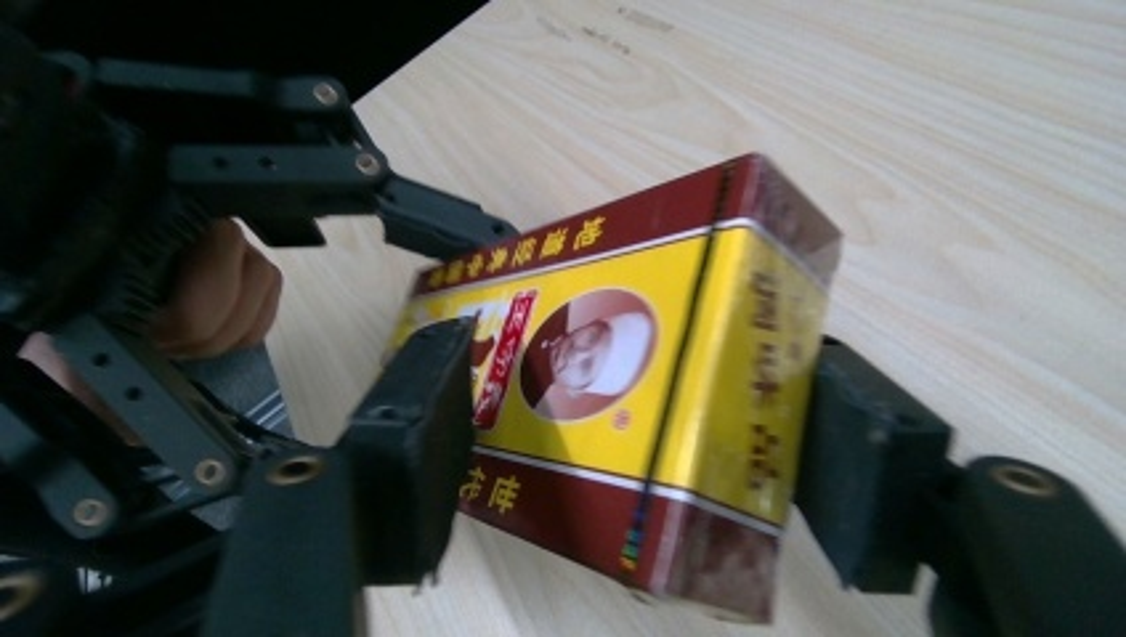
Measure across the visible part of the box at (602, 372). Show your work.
Real size ≈ 5.8 cm
Edges: (568, 555), (636, 195)
Apparent size = √((636 - 568)² + (555 - 195)²) = 366 px
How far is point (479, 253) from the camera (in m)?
0.14
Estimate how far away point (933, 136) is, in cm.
22.9
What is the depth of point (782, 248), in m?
0.08
